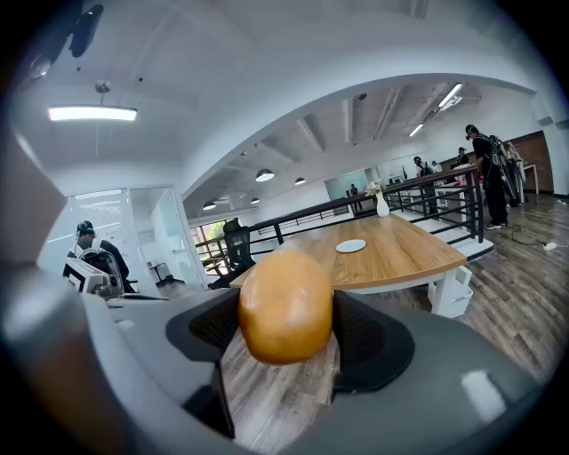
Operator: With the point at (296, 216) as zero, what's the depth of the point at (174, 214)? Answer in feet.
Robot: 3.0 feet
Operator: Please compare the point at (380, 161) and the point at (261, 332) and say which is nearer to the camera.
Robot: the point at (261, 332)
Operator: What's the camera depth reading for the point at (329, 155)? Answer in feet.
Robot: 17.4 feet
